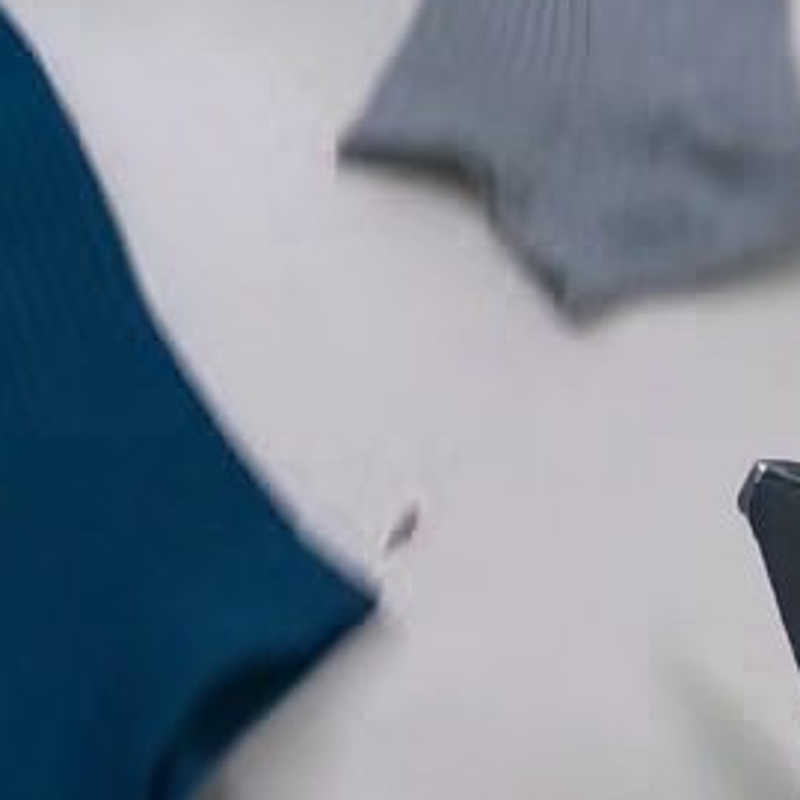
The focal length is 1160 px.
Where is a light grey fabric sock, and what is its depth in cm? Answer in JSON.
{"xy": [608, 84], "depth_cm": 22.5}
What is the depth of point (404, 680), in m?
0.165
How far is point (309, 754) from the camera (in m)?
0.161
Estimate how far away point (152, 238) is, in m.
0.220
